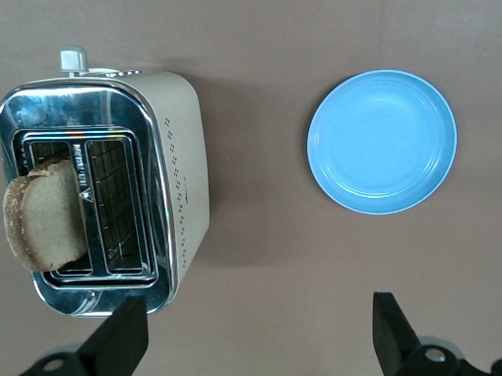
- If you counted objects on each side of the photo's vertical midline, which side's count, right or left, would leave out the toaster?
- right
- Should the camera pan right to bring the toaster to the centre of the shot?
- no
